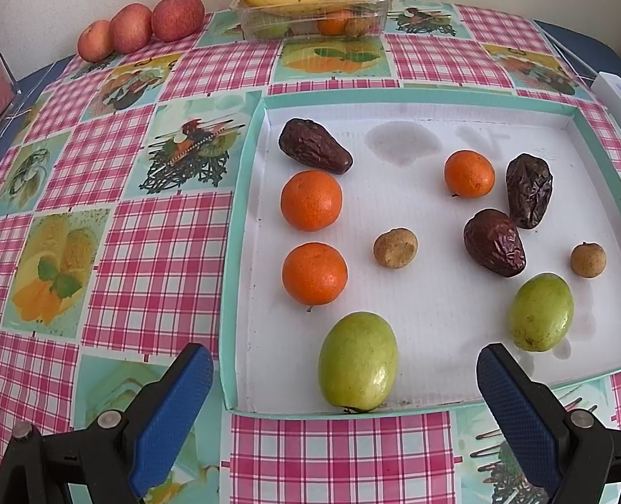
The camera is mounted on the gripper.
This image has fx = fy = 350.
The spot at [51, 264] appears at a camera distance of 24.3 centimeters.
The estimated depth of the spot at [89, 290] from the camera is 22.8 centimeters.
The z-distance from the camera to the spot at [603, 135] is 24.7 centimeters.
